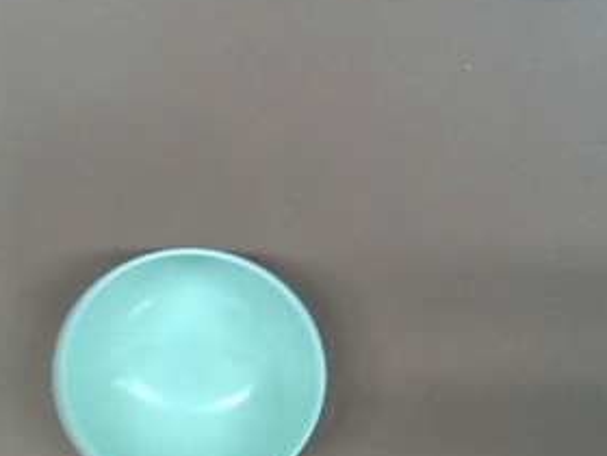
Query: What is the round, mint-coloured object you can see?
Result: It is a bowl.
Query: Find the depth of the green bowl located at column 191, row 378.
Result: approximately 18.3 in
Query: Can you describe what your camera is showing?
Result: A shiny mint-green bowl sits on a plain greyish-brown surface, partly cut off by the bottom edge of the picture.
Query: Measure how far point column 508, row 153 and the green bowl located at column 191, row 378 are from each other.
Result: approximately 8.3 in
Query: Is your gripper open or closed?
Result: I can't tell, because no part of my gripper is visible in the picture.
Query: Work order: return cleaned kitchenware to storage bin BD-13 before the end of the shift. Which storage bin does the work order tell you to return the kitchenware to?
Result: Bin BD-13
